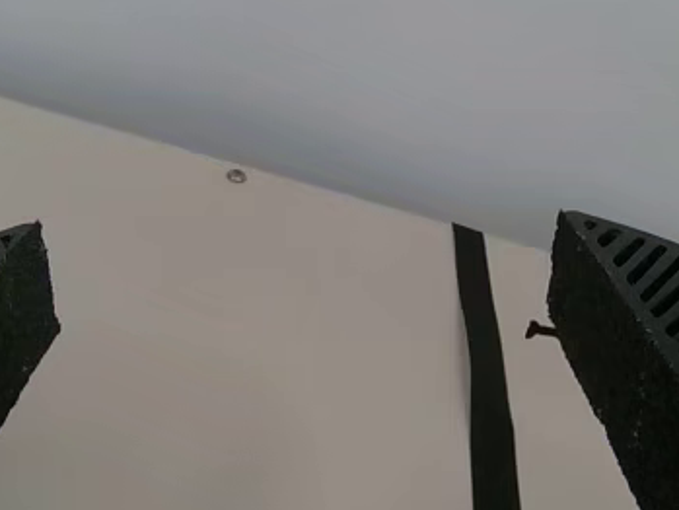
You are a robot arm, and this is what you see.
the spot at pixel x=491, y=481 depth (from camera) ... 38.0 cm
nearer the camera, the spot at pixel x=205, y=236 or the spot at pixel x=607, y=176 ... the spot at pixel x=205, y=236
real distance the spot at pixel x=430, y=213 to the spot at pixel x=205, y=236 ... 20.8 cm
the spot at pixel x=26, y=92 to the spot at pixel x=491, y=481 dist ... 44.9 cm
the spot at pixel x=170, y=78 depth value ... 57.6 cm
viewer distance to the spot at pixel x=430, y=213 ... 61.3 cm
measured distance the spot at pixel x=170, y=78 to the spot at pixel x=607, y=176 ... 34.0 cm
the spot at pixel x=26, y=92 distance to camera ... 59.0 cm
